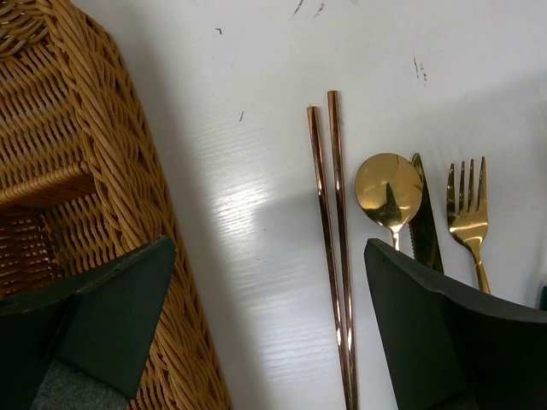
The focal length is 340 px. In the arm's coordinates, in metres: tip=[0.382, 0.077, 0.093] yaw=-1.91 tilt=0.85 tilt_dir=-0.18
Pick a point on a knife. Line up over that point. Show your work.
Knife: at (424, 239)
Spot straight below the gripper: (293, 226)
Gap right in the image ≈ 0.084 m
Gap up in the image ≈ -0.005 m
Image right, in the arm's axes = (cos(yaw), sin(yaw)) = (cos(-1.91), sin(-1.91)) = (-0.333, -0.943)
Image up, in the arm's axes = (-sin(yaw), cos(yaw)) = (0.943, -0.333)
Move = gap right · image right + gap up · image up = 0.084 · (-0.333, -0.943) + (-0.005) · (0.943, -0.333) = (-0.033, -0.078) m
Goal = tip + move = (0.382, 0.077) + (-0.033, -0.078) = (0.349, -0.001) m
Length of the move = √((-0.033)² + (-0.078)²) = 0.085 m
Lined up before moving (within 0.02 m)? 0.085 ≥ 0.02, so no
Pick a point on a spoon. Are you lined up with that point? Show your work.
Spoon: at (388, 183)
Spot straight below the gripper: (293, 226)
Gap right in the image ≈ 0.060 m
Gap up in the image ≈ 0.030 m
Image right, in the arm's axes = (cos(yaw), sin(yaw)) = (cos(-1.91), sin(-1.91)) = (-0.333, -0.943)
Image up, in the arm's axes = (-sin(yaw), cos(yaw)) = (0.943, -0.333)
Move = gap right · image right + gap up · image up = 0.060 · (-0.333, -0.943) + 0.030 · (0.943, -0.333) = (0.008, -0.067) m
Goal = tip + move = (0.382, 0.077) + (0.008, -0.067) = (0.390, 0.010) m
Length of the move = √(0.008² + (-0.067)²) = 0.067 m
Lined up (within 0.02 m)? 0.067 ≥ 0.02, so no
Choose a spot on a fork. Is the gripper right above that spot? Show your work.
Fork: at (467, 221)
Spot straight below the gripper: (293, 226)
Gap right in the image ≈ 0.108 m
Gap up in the image ≈ 0.006 m
Image right, in the arm's axes = (cos(yaw), sin(yaw)) = (cos(-1.91), sin(-1.91)) = (-0.333, -0.943)
Image up, in the arm's axes = (-sin(yaw), cos(yaw)) = (0.943, -0.333)
Move = gap right · image right + gap up · image up = 0.108 · (-0.333, -0.943) + 0.006 · (0.943, -0.333) = (-0.030, -0.104) m
Goal = tip + move = (0.382, 0.077) + (-0.030, -0.104) = (0.352, -0.027) m
Length of the move = √((-0.030)² + (-0.104)²) = 0.108 m
Lined up (within 0.02 m)? 0.108 ≥ 0.02, so no
